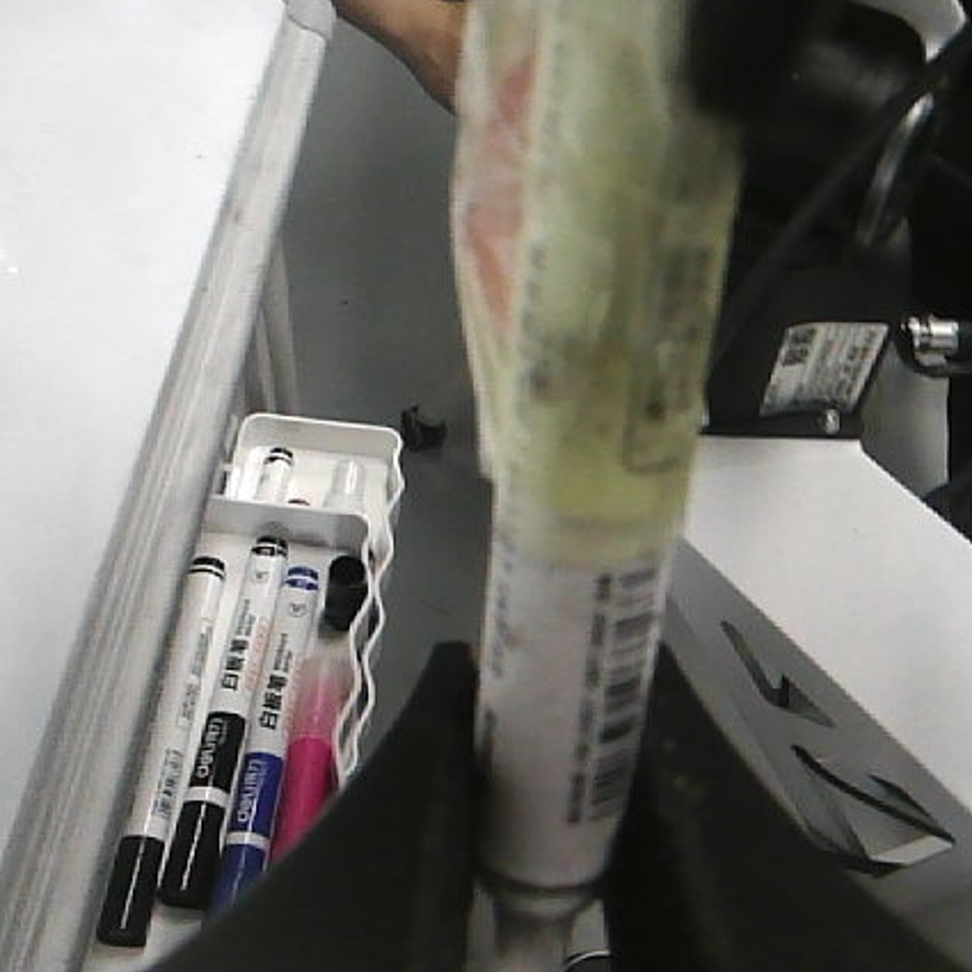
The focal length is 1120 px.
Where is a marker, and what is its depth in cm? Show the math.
Pixel: (124, 920)
Edges: (118, 946), (215, 558)
Size in pixels = sqrt((215 - 118)^2 + (946 - 558)^2) = 400 px
True size: about 13.9 cm
Depth = focal length * true size / size in pixels = 1120 * 13.9 / 400 = 38.9 cm
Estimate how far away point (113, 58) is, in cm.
34.1
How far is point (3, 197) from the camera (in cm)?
28.6
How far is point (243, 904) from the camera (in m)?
0.069
